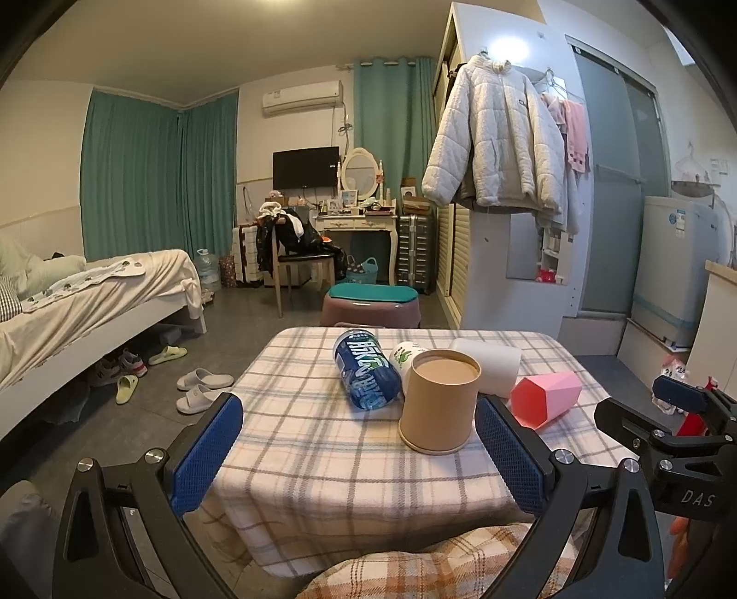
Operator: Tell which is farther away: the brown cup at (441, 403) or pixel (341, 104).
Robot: pixel (341, 104)
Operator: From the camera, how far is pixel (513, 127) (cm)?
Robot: 87.5 centimetres
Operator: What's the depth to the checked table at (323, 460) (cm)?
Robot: 26.6 centimetres
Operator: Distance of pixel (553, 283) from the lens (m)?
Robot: 1.251 metres
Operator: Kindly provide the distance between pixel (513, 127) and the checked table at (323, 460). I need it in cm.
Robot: 133.0 centimetres
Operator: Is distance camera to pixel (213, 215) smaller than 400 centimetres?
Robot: yes
